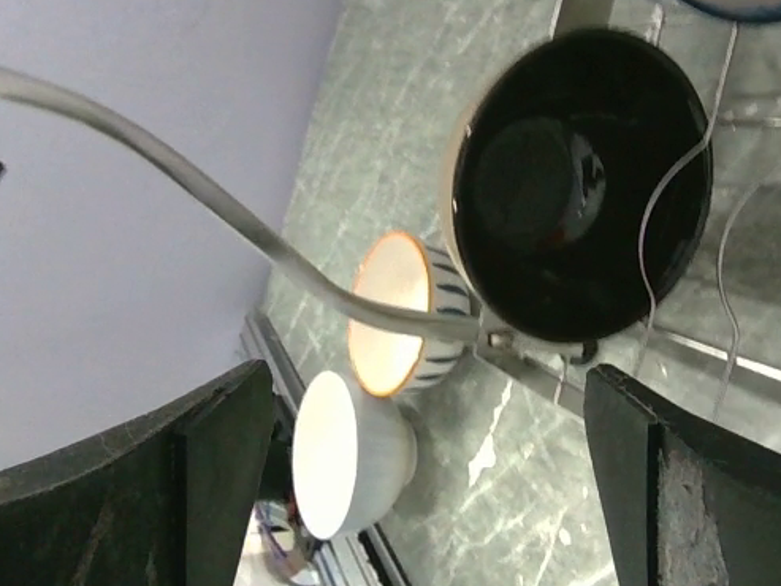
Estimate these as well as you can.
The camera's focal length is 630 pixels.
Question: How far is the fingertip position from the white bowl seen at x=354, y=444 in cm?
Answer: 28.7

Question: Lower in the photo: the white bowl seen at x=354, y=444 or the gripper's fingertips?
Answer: the white bowl seen at x=354, y=444

